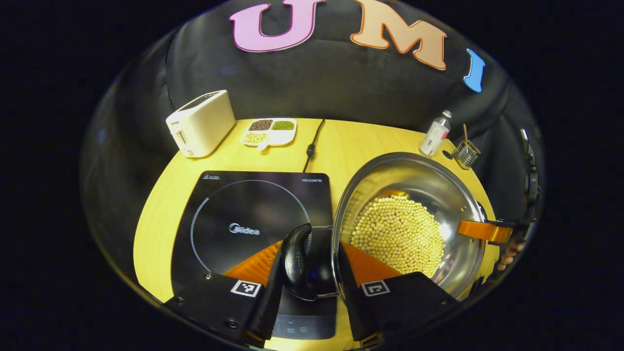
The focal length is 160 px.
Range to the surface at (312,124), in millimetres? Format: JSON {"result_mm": 491}
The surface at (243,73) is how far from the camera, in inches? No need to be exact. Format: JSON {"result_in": 14}
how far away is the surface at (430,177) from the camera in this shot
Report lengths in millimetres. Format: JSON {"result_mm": 195}
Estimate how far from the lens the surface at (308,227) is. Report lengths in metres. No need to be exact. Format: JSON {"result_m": 0.14}
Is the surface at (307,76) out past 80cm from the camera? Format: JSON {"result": false}
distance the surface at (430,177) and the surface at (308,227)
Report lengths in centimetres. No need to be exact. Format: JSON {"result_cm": 20}
